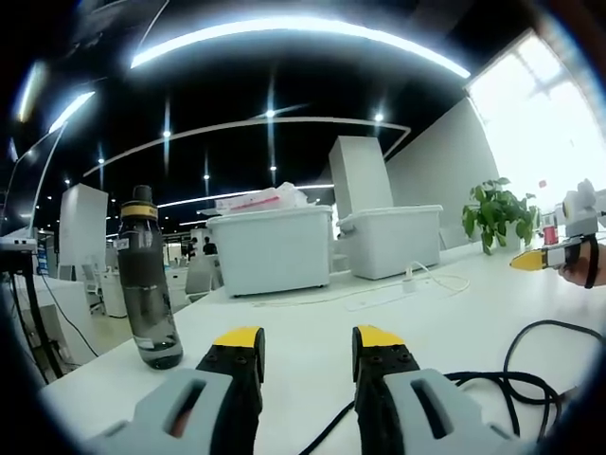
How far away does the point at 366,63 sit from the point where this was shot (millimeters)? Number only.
1721

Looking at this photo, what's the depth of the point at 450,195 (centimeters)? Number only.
243.9

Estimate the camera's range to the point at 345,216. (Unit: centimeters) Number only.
317.9

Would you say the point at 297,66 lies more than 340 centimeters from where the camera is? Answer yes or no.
No

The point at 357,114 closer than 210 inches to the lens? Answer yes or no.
Yes

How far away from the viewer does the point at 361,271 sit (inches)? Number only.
29.1

